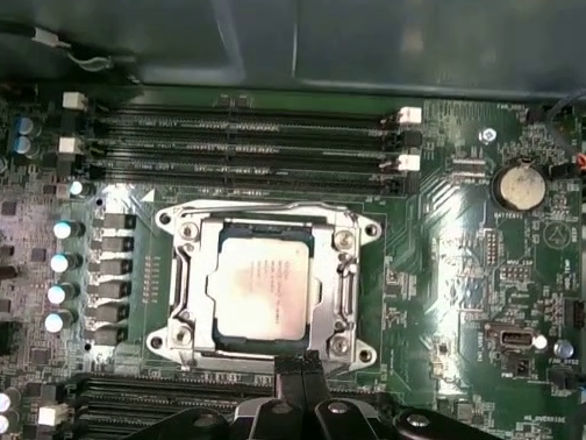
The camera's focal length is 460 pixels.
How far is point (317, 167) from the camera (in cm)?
21.1
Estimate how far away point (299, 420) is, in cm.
10.4
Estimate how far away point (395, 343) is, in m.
0.206
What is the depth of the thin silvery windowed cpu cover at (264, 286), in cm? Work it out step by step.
Physical size ≈ 6.9 cm
Endpoints: (262, 359), (267, 203)
Apparent size = sqrt((267 - 262)^2 + (359 - 203)^2) = 156 px
Depth = focal length * physical size / apparent size = 460 * 6.9 / 156 = 20.3 cm
